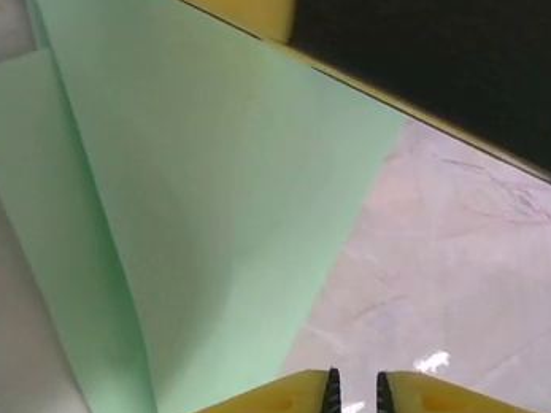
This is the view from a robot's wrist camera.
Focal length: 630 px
The depth of the spot at pixel (45,232) is 95 millimeters.
In terms of distance to the camera, between the spot at pixel (339,192) and the spot at pixel (72,345) the larger belongs to the spot at pixel (339,192).
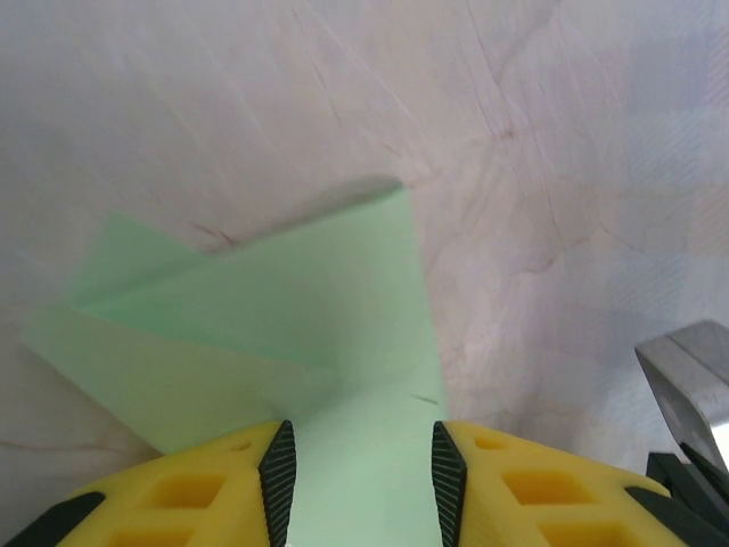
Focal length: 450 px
The depth of the spot at pixel (152,251) is 73 millimeters.
